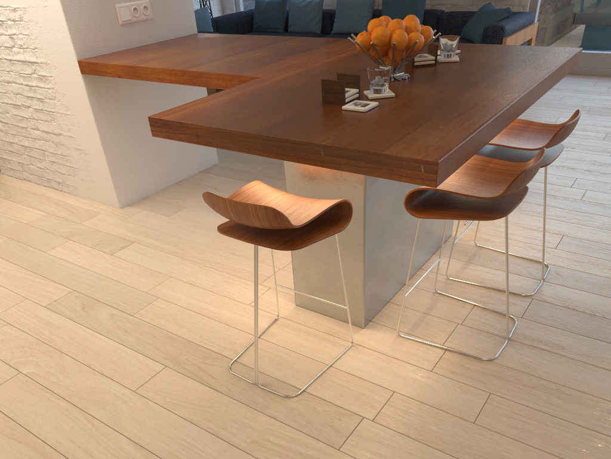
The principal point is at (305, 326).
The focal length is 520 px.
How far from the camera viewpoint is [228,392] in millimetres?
2038

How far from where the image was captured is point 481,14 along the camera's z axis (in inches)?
213

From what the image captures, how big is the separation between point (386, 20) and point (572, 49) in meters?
0.99

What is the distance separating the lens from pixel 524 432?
5.88 feet

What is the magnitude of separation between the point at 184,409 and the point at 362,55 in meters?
1.94

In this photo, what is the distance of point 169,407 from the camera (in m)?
1.99

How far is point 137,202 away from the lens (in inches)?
143

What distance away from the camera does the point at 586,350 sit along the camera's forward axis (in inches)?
83.2

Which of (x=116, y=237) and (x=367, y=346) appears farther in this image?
(x=116, y=237)

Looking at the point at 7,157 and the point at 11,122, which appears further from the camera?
the point at 7,157

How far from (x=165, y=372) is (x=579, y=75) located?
19.6 ft

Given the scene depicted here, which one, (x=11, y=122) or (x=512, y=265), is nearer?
(x=512, y=265)

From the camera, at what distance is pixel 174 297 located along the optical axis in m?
2.62

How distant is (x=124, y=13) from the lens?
314 cm

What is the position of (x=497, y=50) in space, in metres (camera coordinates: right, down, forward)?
(0.92, -1.33, 2.51)

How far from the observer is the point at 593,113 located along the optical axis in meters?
4.65

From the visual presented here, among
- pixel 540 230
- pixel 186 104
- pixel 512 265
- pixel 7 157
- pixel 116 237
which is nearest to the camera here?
pixel 186 104

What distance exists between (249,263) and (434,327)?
1.09 meters

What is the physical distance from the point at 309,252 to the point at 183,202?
167 cm

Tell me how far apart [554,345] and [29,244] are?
2980 mm

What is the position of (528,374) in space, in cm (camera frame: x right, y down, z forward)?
(87, 19, 202)

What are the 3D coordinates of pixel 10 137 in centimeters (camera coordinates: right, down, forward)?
(-221, -141, 389)

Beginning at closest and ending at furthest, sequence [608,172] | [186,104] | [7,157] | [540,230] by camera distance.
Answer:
[186,104], [540,230], [608,172], [7,157]
